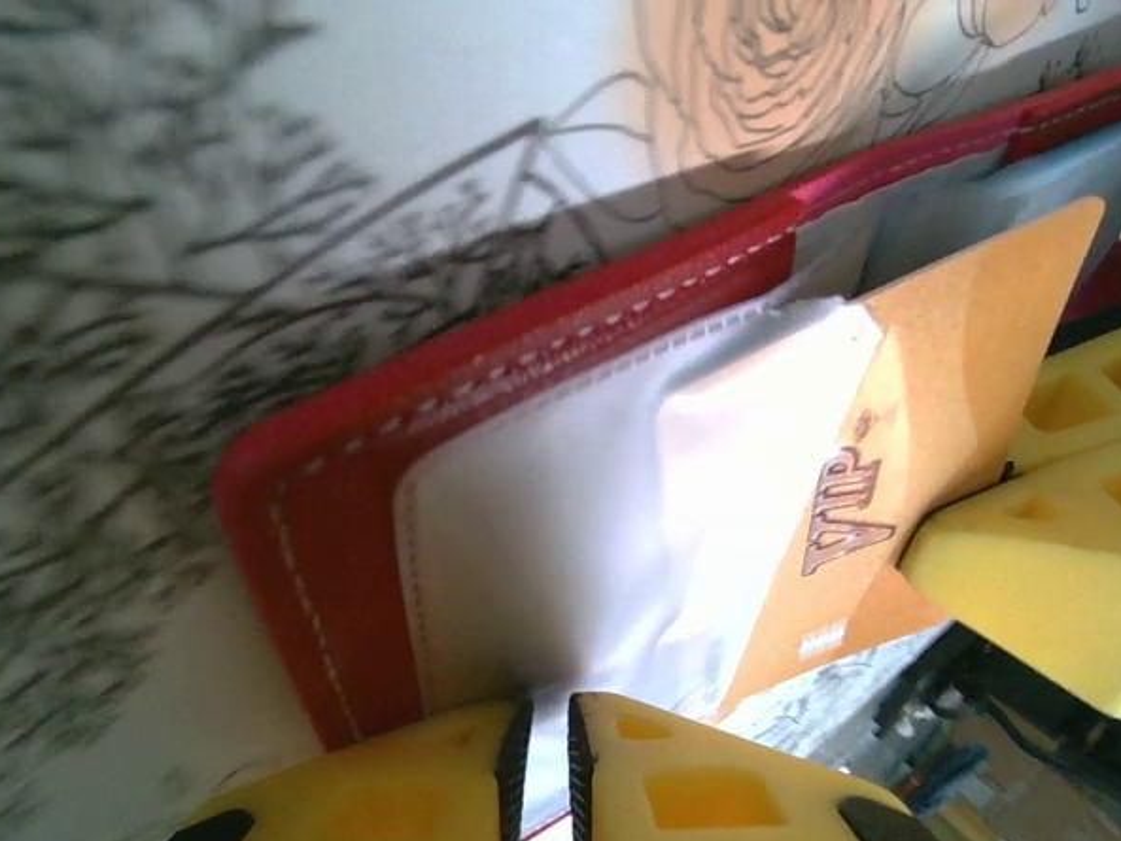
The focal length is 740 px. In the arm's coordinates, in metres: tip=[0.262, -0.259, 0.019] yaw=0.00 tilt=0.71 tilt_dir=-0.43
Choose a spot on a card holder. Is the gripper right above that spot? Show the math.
Card holder: pixel (327, 569)
Going straight down, the gripper lands at: (544, 724)
Gap right in the picture ≈ -0.019 m
Gap up in the picture ≈ 0.042 m
Picture right, in the arm's axes = (cos(yaw), sin(yaw)) = (cos(0.00), sin(0.00)) = (1.000, 0.000)
Picture up, in the arm's axes = (-sin(yaw), cos(yaw)) = (0.000, 1.000)
Move = gap right × picture right + gap up × picture up = -0.019 × (1.000, 0.000) + 0.042 × (0.000, 1.000) = (-0.019, 0.042) m
New position = tip + move = (0.262, -0.259) + (-0.019, 0.042) = (0.243, -0.217) m
Distance to move = √((-0.019)² + 0.042²) = 0.046 m
Lined up (within 0.02 m)? 0.046 ≥ 0.02, so no
